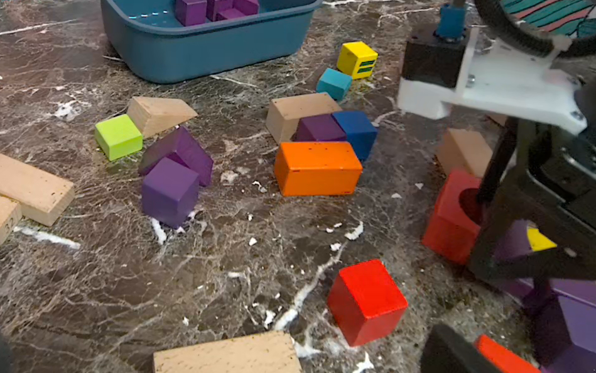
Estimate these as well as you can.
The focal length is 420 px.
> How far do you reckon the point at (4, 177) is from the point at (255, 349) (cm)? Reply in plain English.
Estimated: 19.6cm.
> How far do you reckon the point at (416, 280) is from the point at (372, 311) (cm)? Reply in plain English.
Estimated: 7.2cm.
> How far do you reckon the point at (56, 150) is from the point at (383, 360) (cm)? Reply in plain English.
Estimated: 26.4cm.
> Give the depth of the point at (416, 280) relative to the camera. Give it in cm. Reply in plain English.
The camera is 31.8cm from the point at (416, 280).
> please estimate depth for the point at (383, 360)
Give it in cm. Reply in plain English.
It's about 27.3cm away.
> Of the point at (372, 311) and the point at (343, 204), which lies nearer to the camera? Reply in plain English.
The point at (372, 311) is nearer.
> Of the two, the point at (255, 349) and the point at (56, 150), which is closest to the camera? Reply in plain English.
I'd say the point at (255, 349).
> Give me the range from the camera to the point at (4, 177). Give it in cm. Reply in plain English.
It's roughly 26.1cm from the lens.
